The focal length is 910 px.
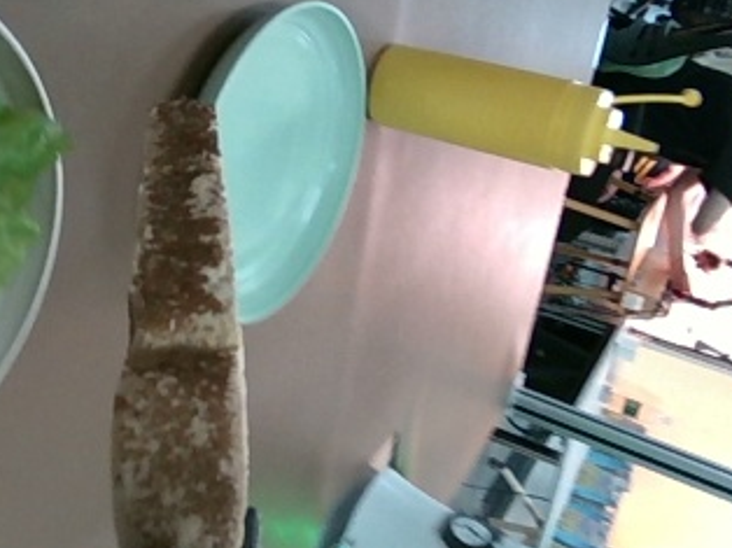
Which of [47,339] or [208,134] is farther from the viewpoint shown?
[47,339]

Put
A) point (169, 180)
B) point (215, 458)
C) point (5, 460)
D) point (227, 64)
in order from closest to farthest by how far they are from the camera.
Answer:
point (215, 458) → point (169, 180) → point (5, 460) → point (227, 64)

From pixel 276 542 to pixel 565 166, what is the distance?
40.9 centimetres

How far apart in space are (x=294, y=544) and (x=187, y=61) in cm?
53.4

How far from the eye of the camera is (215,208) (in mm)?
163

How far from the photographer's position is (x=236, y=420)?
0.133 meters

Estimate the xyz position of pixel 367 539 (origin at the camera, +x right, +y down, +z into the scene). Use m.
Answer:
(-0.002, 0.270, 0.944)

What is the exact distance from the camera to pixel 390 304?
89.6 centimetres

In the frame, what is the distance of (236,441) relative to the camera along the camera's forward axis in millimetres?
131

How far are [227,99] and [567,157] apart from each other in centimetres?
27.0

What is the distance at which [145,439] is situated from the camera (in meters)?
0.128

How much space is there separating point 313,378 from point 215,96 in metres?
0.357

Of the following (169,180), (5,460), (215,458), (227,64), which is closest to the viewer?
(215,458)

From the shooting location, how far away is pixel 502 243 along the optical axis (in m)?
1.244

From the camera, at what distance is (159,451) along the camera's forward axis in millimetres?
128

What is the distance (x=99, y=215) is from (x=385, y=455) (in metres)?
0.672

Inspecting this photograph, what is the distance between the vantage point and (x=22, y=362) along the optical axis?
419 mm

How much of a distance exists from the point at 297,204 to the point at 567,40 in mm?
735

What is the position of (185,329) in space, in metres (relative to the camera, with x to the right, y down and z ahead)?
(-0.028, 0.009, 0.140)

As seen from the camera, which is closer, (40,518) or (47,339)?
(47,339)

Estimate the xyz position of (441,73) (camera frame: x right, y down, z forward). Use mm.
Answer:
(55, -149, 674)

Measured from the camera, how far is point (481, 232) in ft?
3.684
